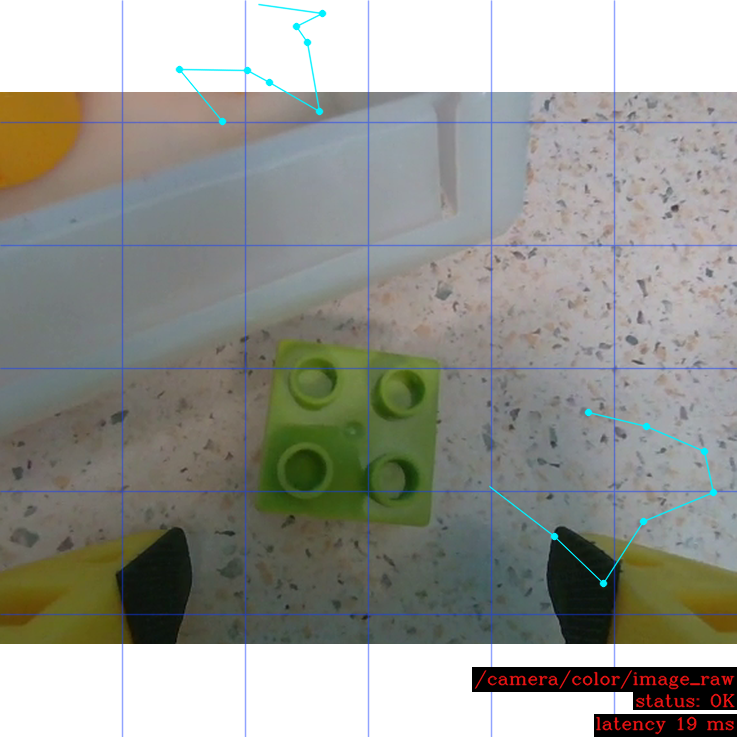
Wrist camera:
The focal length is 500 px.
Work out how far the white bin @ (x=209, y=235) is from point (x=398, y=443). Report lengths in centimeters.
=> 4.8
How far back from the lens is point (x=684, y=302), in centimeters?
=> 13.4
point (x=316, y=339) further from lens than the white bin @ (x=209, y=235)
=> Yep.
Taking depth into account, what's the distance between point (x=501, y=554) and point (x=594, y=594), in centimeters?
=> 3.6
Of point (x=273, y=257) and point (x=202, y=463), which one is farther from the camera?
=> point (x=202, y=463)
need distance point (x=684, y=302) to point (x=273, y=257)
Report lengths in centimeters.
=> 11.3
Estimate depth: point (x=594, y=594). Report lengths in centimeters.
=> 7.5
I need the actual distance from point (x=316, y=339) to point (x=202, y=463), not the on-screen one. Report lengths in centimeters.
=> 3.6
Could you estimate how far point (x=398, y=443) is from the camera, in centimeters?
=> 9.2
